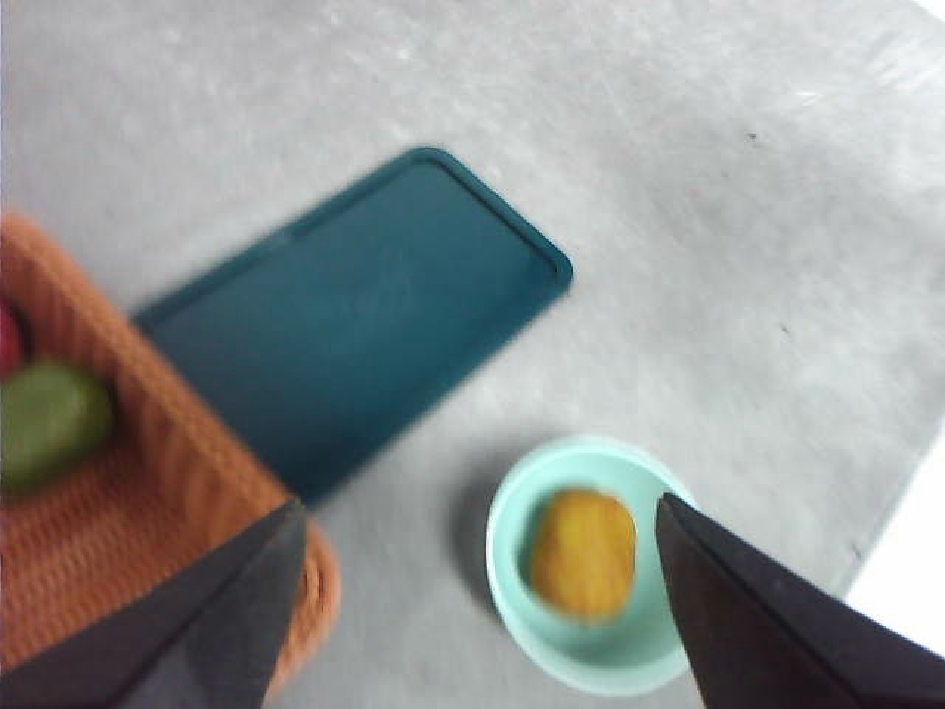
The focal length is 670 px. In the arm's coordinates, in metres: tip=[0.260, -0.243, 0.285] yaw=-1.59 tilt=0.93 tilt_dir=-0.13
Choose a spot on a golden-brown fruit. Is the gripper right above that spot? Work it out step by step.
Golden-brown fruit: pixel (585, 545)
Going straight down, the gripper lands at: (411, 684)
Offset right in the picture ≈ 0.084 m
Offset up in the picture ≈ 0.061 m
Picture right, in the arm's axes = (cos(yaw), sin(yaw)) = (cos(-1.59), sin(-1.59)) = (-0.019, -1.000)
Picture up, in the arm's axes = (-sin(yaw), cos(yaw)) = (1.000, -0.019)
Move = offset right · picture right + offset up · picture up = 0.084 · (-0.019, -1.000) + 0.061 · (1.000, -0.019) = (0.059, -0.085) m
Goal = tip + move = (0.260, -0.243) + (0.059, -0.085) = (0.319, -0.328) m
Distance to move = √(0.059² + (-0.085)²) = 0.103 m
Lined up (within 0.02 m)? 0.103 ≥ 0.02, so no
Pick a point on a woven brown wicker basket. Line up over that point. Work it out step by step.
Woven brown wicker basket: pixel (174, 486)
Going straight down, the gripper lands at: (411, 684)
Offset right in the picture ≈ -0.127 m
Offset up in the picture ≈ 0.087 m
Picture right, in the arm's axes = (cos(yaw), sin(yaw)) = (cos(-1.59), sin(-1.59)) = (-0.019, -1.000)
Picture up, in the arm's axes = (-sin(yaw), cos(yaw)) = (1.000, -0.019)
Move = offset right · picture right + offset up · picture up = -0.127 · (-0.019, -1.000) + 0.087 · (1.000, -0.019) = (0.089, 0.125) m
Goal = tip + move = (0.260, -0.243) + (0.089, 0.125) = (0.349, -0.118) m
Distance to move = √(0.089² + 0.125²) = 0.153 m
Lined up before moving (within 0.02 m)? 0.153 ≥ 0.02, so no
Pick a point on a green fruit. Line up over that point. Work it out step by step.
Green fruit: pixel (56, 412)
Going straight down, the gripper lands at: (411, 684)
Offset right in the picture ≈ -0.173 m
Offset up in the picture ≈ 0.104 m
Picture right, in the arm's axes = (cos(yaw), sin(yaw)) = (cos(-1.59), sin(-1.59)) = (-0.019, -1.000)
Picture up, in the arm's axes = (-sin(yaw), cos(yaw)) = (1.000, -0.019)
Move = offset right · picture right + offset up · picture up = -0.173 · (-0.019, -1.000) + 0.104 · (1.000, -0.019) = (0.107, 0.171) m
Goal = tip + move = (0.260, -0.243) + (0.107, 0.171) = (0.367, -0.072) m
Distance to move = √(0.107² + 0.171²) = 0.202 m
Lined up before moving (within 0.02 m)? 0.202 ≥ 0.02, so no
